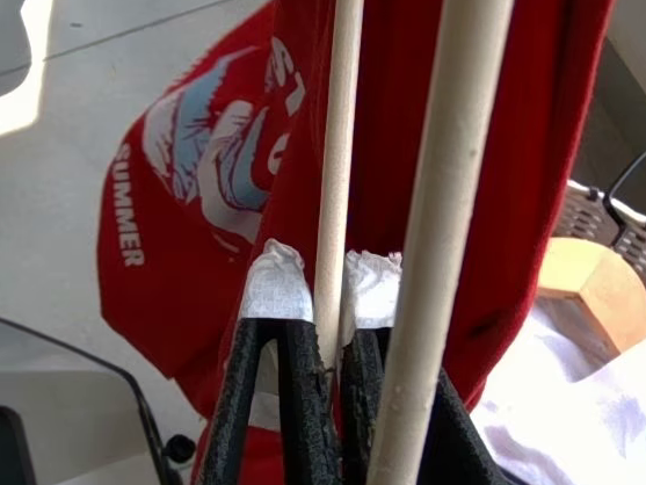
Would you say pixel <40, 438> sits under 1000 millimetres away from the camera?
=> Yep
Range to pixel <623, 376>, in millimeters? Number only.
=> 475
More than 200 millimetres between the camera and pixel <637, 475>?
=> Yep
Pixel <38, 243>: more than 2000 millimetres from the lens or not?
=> Nope
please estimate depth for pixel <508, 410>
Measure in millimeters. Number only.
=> 460
